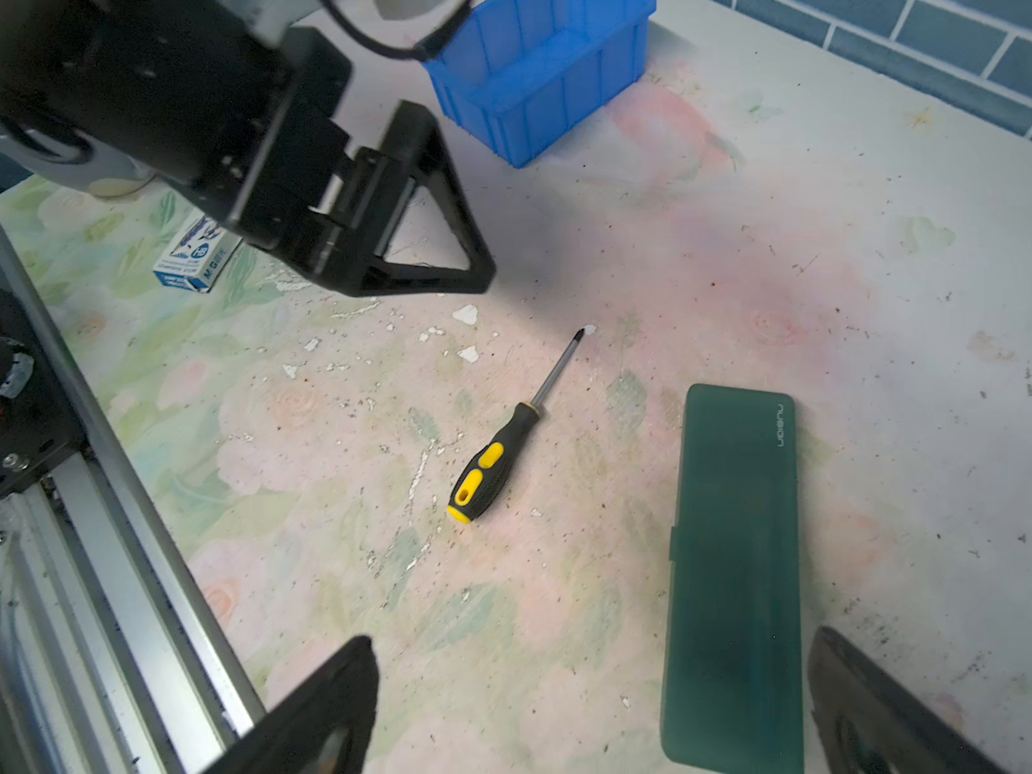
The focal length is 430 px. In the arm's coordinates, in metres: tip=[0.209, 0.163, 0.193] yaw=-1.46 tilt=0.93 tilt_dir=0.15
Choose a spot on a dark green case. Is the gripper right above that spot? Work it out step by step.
Dark green case: pixel (731, 705)
Where the gripper would land: (599, 634)
Gap right in the image ≈ 0.066 m
Gap up in the image ≈ -0.029 m
Image right, in the arm's axes = (cos(yaw), sin(yaw)) = (cos(-1.46), sin(-1.46)) = (0.111, -0.994)
Image up, in the arm's axes = (-sin(yaw), cos(yaw)) = (0.994, 0.111)
Move = gap right · image right + gap up · image up = 0.066 · (0.111, -0.994) + (-0.029) · (0.994, 0.111) = (-0.022, -0.069) m
Target = tip + move = (0.209, 0.163) + (-0.022, -0.069) = (0.187, 0.094) m
Distance to move = √((-0.022)² + (-0.069)²) = 0.072 m
Lined up (within 0.02 m)? 0.072 ≥ 0.02, so no
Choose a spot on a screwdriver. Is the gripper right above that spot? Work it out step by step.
Screwdriver: pixel (481, 482)
Where the gripper would land: (599, 634)
Gap right in the image ≈ -0.074 m
Gap up in the image ≈ 0.080 m
Image right, in the arm's axes = (cos(yaw), sin(yaw)) = (cos(-1.46), sin(-1.46)) = (0.111, -0.994)
Image up, in the arm's axes = (-sin(yaw), cos(yaw)) = (0.994, 0.111)
Move = gap right · image right + gap up · image up = -0.074 · (0.111, -0.994) + 0.080 · (0.994, 0.111) = (0.071, 0.082) m
Target = tip + move = (0.209, 0.163) + (0.071, 0.082) = (0.280, 0.245) m
Distance to move = √(0.071² + 0.082²) = 0.108 m
Lined up (within 0.02 m)? 0.108 ≥ 0.02, so no
